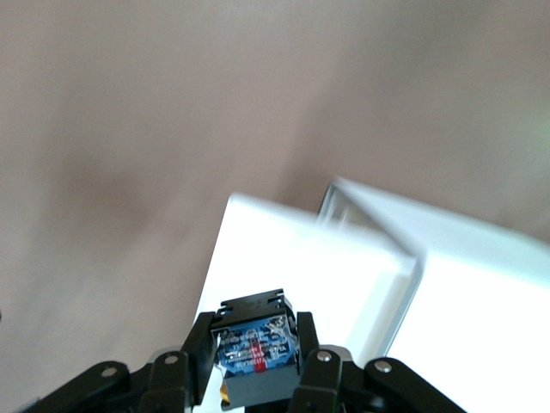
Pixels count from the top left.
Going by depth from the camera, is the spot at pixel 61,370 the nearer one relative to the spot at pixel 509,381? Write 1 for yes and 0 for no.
0
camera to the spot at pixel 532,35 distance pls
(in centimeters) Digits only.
47
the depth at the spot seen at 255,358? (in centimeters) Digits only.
14
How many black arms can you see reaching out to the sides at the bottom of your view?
There are two black arms, one on each side.
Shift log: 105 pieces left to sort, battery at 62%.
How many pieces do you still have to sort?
105 pieces
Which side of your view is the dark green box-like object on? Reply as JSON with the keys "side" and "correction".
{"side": "right", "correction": "The box-like object is white, not dark green."}
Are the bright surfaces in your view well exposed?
No, they are overexposed.
